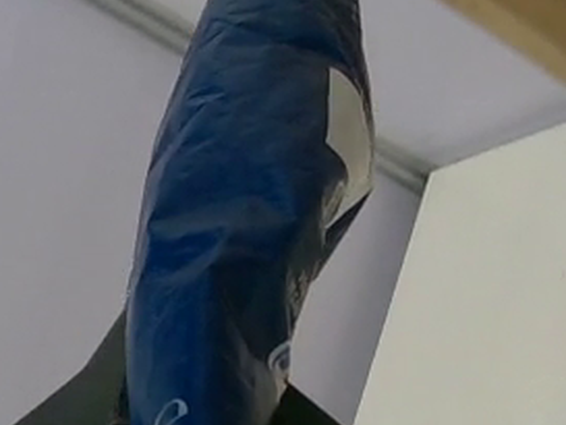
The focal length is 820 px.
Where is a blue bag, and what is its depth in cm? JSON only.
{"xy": [260, 168], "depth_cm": 9.8}
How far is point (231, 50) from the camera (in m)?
0.111
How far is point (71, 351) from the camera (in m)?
0.873
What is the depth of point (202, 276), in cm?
8.8
